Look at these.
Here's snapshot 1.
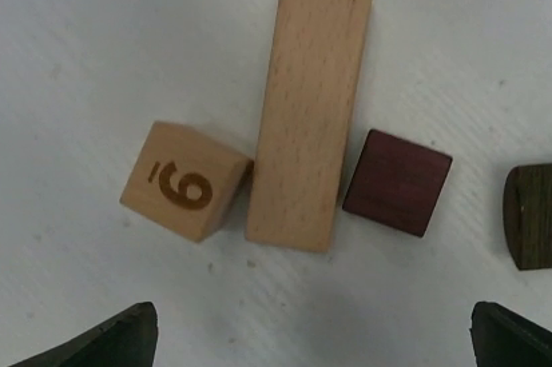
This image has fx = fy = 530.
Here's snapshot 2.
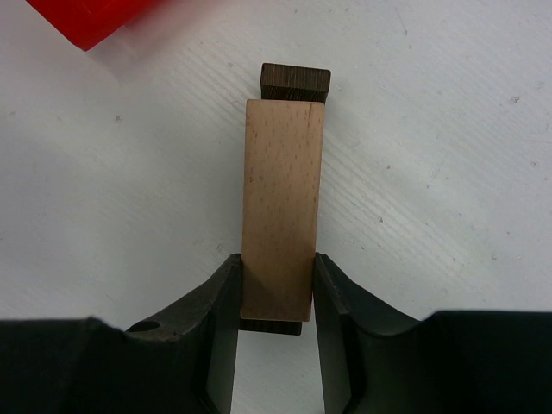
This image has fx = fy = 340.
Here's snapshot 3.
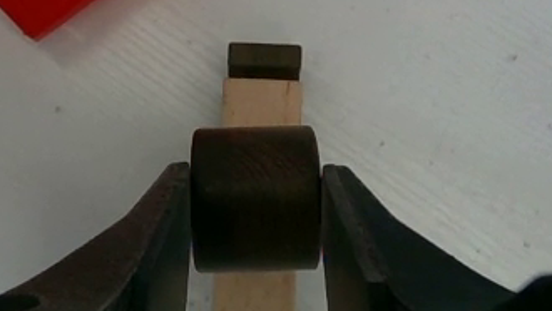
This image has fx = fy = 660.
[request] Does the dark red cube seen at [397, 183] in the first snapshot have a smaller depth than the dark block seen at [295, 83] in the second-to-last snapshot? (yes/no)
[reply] no
